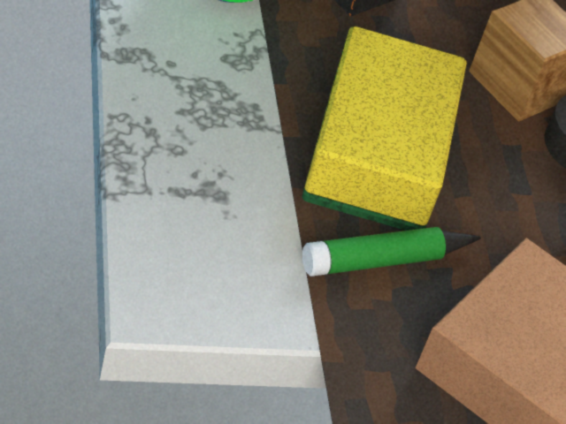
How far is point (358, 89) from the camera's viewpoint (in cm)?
85.8

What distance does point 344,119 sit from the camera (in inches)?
33.13

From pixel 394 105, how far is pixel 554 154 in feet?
0.34

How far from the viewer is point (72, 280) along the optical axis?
1975 millimetres

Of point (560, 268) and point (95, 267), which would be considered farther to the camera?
point (95, 267)

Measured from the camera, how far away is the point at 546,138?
0.91 meters

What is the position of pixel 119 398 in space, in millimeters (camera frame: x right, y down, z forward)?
(-181, 207, 1880)

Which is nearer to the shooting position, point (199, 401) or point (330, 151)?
point (330, 151)

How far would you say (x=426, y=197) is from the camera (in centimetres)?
83.1

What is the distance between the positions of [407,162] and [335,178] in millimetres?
36

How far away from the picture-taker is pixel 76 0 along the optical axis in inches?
90.13

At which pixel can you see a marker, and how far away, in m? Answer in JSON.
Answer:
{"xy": [381, 250], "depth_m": 0.821}

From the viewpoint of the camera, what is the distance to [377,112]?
849mm

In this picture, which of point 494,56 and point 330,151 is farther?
point 494,56

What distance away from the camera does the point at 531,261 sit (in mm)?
810

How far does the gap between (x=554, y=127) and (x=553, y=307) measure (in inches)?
5.59

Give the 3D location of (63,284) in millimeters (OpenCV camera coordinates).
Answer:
(-255, 85, 1968)

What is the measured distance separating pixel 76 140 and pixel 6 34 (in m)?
0.20
